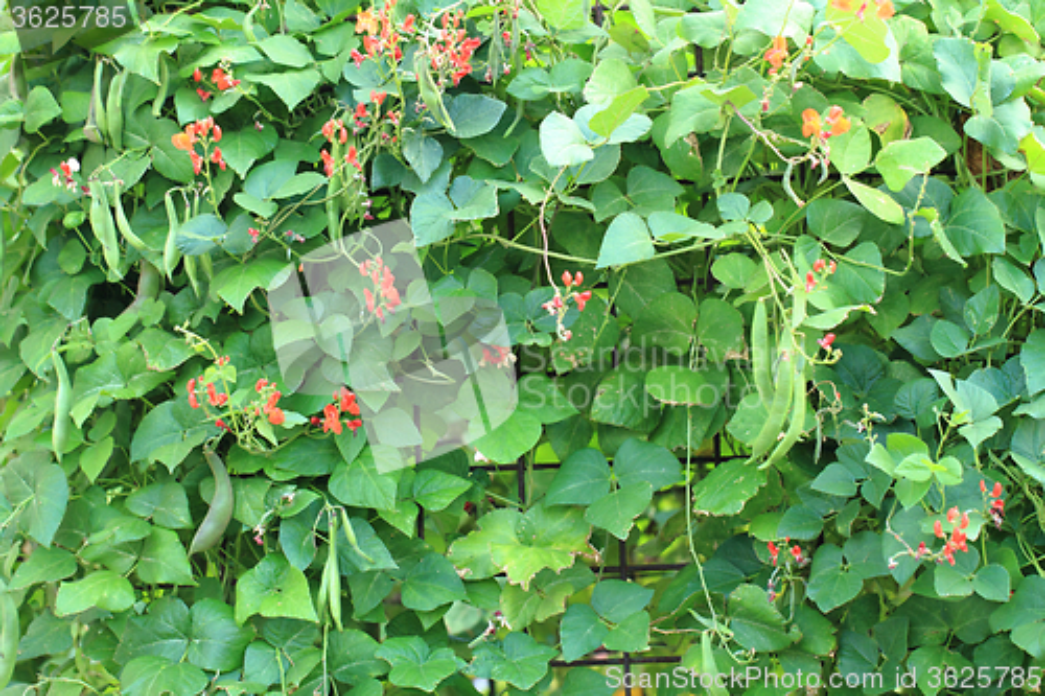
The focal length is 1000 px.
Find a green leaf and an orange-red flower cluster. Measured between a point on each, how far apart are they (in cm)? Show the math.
Green leaf: pixel (538, 542), depth ≈ 135.0 cm
Orange-red flower cluster: pixel (454, 49), depth ≈ 128.7 cm
Difference across the image ≈ 65.8 cm
Depth difference = 135.0 − 128.7 = 6.3 cm
Straight-line distance = √(difference across the image² + depth difference²) = √(65.8² + 6.3²) = 66.1 cm
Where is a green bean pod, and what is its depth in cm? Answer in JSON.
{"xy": [776, 408], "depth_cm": 116.5}
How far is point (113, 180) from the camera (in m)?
1.38
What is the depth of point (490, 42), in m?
1.36
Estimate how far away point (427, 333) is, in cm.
134.8
